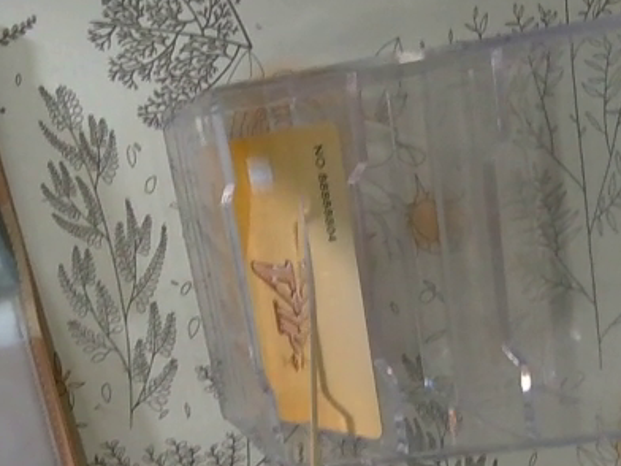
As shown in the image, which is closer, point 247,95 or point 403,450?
point 247,95

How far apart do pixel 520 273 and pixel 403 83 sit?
75 mm

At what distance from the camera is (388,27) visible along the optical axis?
0.197 metres

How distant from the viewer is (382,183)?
20.2 centimetres

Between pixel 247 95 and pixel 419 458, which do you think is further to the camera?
pixel 419 458

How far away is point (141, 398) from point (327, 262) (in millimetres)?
88

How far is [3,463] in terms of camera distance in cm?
19.3

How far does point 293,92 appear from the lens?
19.3 cm

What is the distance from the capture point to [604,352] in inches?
8.54

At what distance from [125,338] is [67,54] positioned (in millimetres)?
90

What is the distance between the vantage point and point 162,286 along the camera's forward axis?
0.656 feet

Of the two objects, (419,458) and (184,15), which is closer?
(184,15)

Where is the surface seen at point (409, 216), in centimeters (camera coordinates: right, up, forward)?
(3.2, 0.5, 20.4)

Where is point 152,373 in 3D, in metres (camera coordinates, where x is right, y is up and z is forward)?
(-0.053, -0.047, 0.203)

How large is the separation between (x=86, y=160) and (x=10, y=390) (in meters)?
0.076

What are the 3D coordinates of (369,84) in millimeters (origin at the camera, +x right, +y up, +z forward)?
(19, 46, 198)

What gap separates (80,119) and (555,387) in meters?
0.183

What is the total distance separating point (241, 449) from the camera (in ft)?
0.686

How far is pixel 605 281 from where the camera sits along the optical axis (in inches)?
8.41

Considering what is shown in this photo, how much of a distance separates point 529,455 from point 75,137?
0.624ft

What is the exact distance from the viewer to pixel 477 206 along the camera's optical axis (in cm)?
20.6
